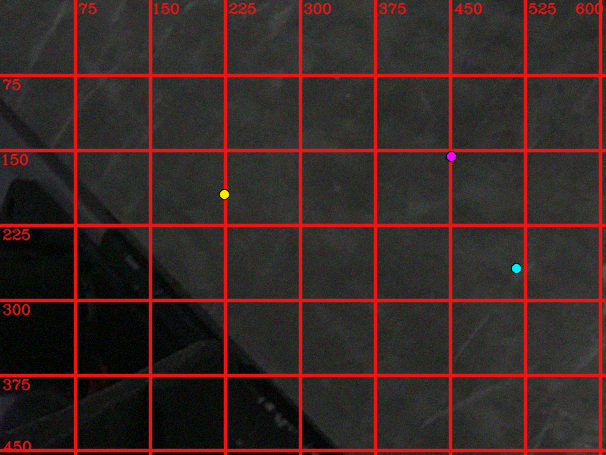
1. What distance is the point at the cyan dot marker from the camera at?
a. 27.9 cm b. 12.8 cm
a.
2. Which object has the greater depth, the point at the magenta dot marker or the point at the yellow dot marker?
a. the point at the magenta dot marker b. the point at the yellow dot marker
b.
